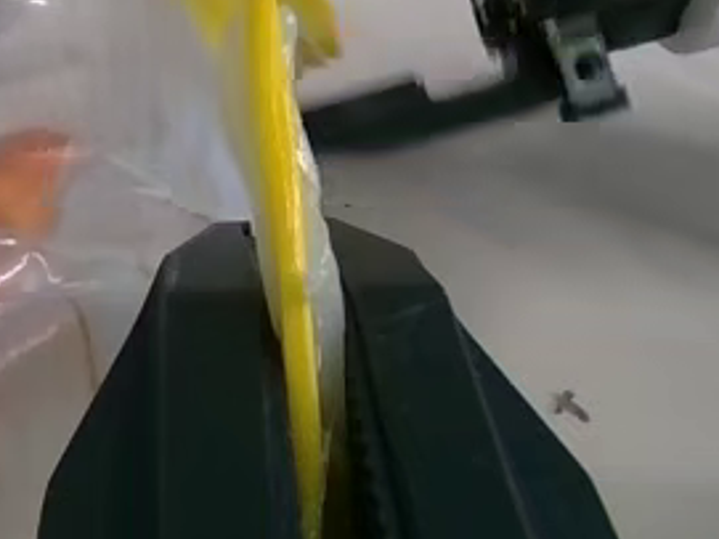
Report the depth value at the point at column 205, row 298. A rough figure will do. about 7 cm
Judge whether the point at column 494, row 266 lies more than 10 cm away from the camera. yes
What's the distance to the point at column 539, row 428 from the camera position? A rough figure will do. about 7 cm
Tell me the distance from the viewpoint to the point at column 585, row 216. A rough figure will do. about 28 cm
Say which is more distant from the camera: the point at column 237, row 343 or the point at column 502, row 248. the point at column 502, row 248
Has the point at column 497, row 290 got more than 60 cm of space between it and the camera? no
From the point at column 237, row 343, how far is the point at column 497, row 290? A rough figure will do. about 18 cm
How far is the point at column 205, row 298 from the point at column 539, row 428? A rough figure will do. about 2 cm
